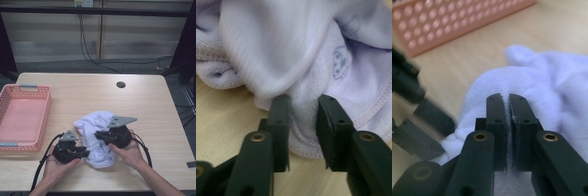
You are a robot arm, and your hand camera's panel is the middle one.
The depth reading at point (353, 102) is 12.6 cm.
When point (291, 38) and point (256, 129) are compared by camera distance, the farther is point (256, 129).
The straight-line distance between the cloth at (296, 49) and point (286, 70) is 1.3 cm.
